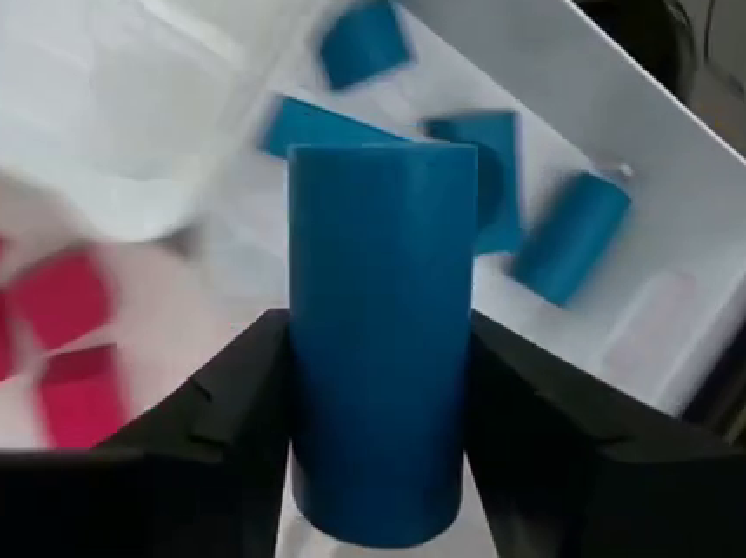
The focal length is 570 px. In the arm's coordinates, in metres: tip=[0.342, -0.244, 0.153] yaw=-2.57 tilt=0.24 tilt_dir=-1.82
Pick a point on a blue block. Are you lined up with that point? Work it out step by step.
Blue block: at (381, 341)
Spot straight below the gripper: (364, 340)
Gap right in the picture ≈ -0.005 m, after correcting for the viewing angle (in raw pixels, the point is right of the landing spot)
Gap up in the picture ≈ 0.010 m
Picture right, in the arm's axes = (cos(yaw), sin(yaw)) = (cos(-2.57), sin(-2.57)) = (-0.841, -0.541)
Picture up, in the arm's axes = (-sin(yaw), cos(yaw)) = (0.541, -0.841)
Move = gap right * picture right + gap up * picture up = -0.005 * (-0.841, -0.541) + 0.010 * (0.541, -0.841) = (0.010, -0.006) m
Goal = tip + move = (0.342, -0.244) + (0.010, -0.006) = (0.352, -0.250) m
Length of the move = sqrt(0.010^2 + (-0.006)^2) = 0.012 m
Lined up (within 0.02 m)? 0.012 < 0.02, so yes
